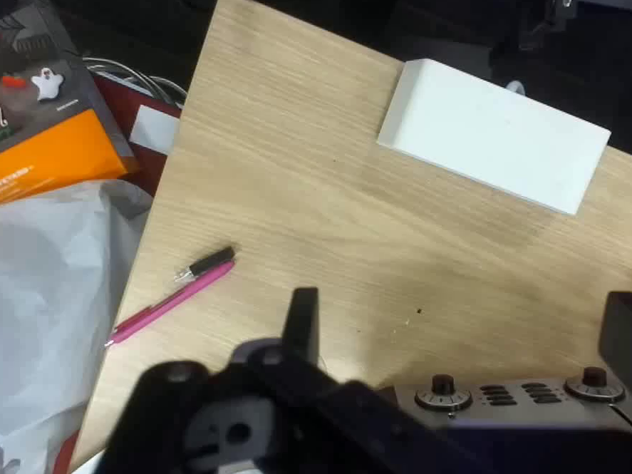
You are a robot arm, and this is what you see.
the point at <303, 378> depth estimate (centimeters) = 10.8
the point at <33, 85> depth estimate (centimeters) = 63.7
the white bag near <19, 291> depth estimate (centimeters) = 54.1
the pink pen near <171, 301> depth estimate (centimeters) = 51.0
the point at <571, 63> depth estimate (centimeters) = 120.0
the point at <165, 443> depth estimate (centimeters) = 9.0
